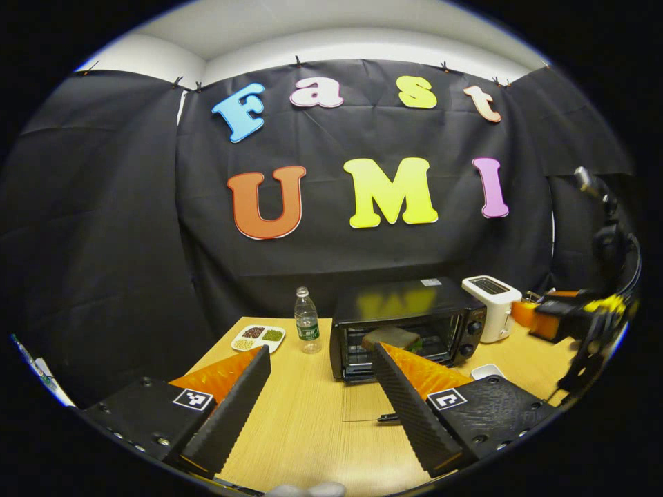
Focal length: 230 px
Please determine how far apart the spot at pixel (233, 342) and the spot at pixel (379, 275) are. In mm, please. ~551 millimeters.
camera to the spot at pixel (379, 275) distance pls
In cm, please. ~77.1 centimeters.
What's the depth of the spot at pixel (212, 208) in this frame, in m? ~0.765 meters.
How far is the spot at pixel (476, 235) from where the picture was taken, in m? ~0.727 meters.
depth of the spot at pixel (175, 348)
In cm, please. ~63.7 centimeters.
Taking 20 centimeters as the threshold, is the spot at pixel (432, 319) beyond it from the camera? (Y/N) Y.
